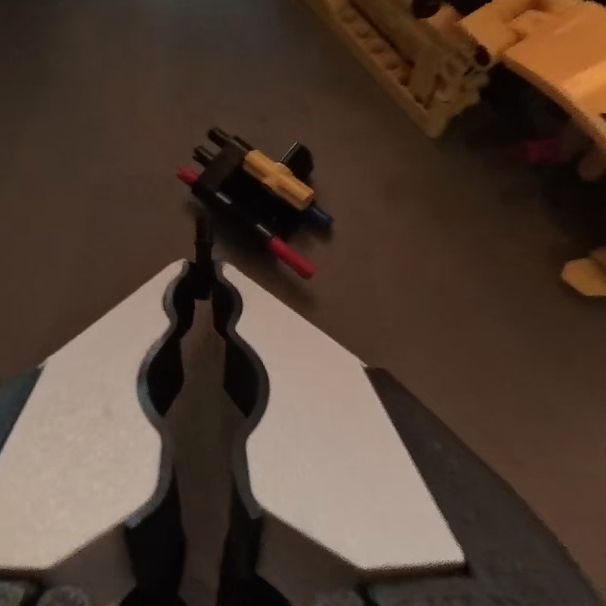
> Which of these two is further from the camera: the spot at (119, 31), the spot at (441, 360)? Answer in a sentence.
Of the spot at (119, 31) and the spot at (441, 360), the camera is farther from the spot at (119, 31).
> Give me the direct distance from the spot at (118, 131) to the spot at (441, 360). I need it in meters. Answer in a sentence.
The Euclidean distance from the spot at (118, 131) to the spot at (441, 360) measures 0.135 meters.
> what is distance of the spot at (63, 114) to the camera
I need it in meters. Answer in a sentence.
In camera coordinates, the spot at (63, 114) has a depth of 0.187 meters.
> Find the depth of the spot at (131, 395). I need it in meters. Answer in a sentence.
Seen from the camera, the spot at (131, 395) lies at a depth of 0.084 meters.
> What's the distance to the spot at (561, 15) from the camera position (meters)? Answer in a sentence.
The camera is separated from the spot at (561, 15) by 0.143 meters.
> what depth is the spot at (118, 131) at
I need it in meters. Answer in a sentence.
The spot at (118, 131) appears at a camera distance of 0.185 meters.
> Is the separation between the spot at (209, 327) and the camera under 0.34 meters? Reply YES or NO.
YES
